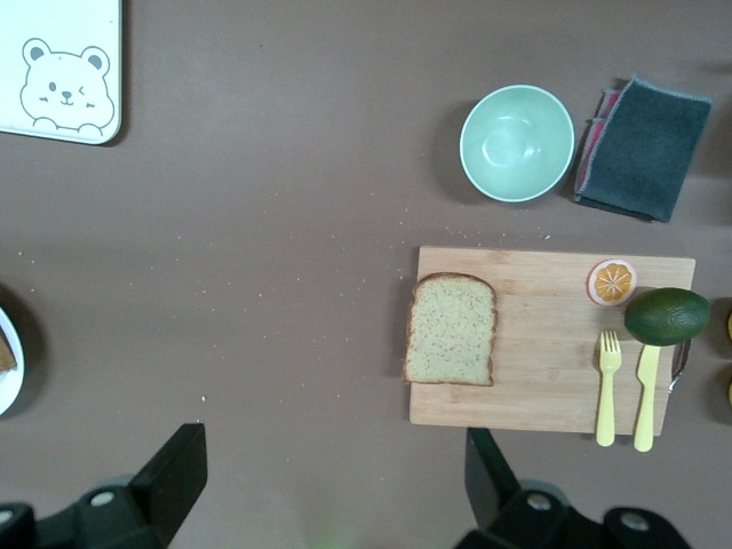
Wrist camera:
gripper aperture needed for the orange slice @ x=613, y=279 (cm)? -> 5.7 cm.
